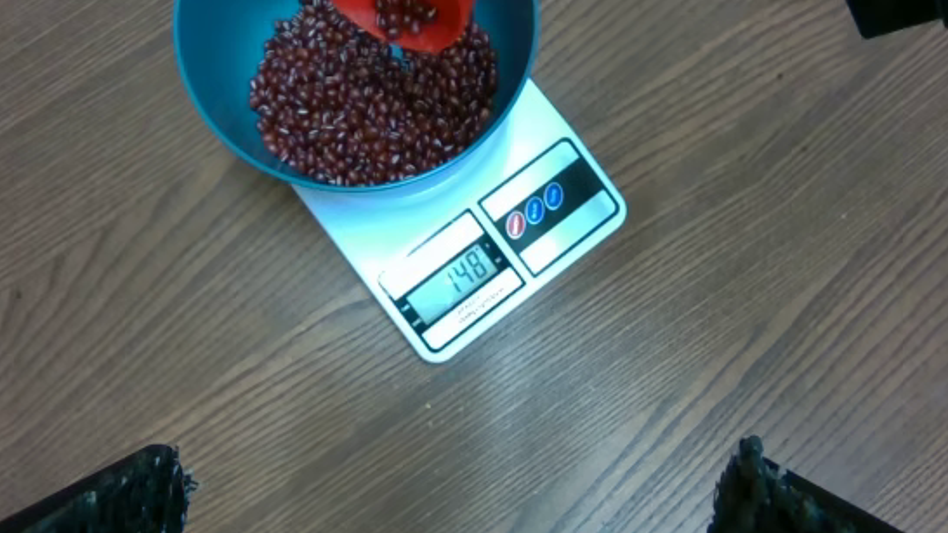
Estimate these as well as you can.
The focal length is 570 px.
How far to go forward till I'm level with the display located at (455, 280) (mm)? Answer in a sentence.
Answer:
The display located at (455, 280) is 226 mm ahead.
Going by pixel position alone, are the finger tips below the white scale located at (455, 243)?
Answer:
Yes.
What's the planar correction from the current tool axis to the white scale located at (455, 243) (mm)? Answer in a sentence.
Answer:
Move 3 mm to the left and 54 mm down.
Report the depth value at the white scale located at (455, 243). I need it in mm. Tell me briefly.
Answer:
Approximately 329 mm.
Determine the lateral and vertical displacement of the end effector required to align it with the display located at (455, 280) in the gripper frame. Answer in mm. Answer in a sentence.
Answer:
The sideways and vertical offset from the gripper's axis to the display located at (455, 280) is 3 mm to the left and 74 mm down.
